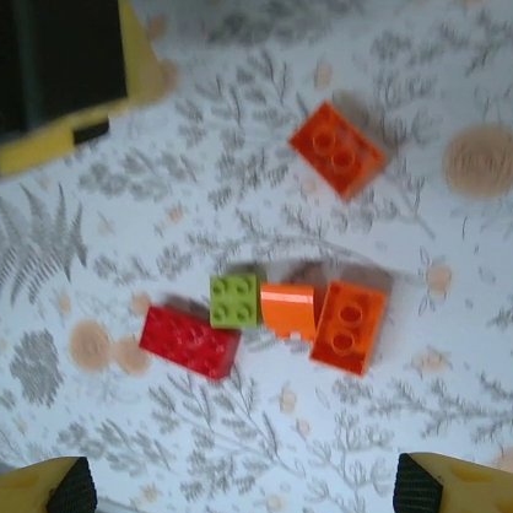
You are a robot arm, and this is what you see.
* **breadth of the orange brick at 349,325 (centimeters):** 3.2
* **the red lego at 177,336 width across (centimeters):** 3.2
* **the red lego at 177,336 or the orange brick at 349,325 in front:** orange brick
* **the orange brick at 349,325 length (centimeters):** 4.6
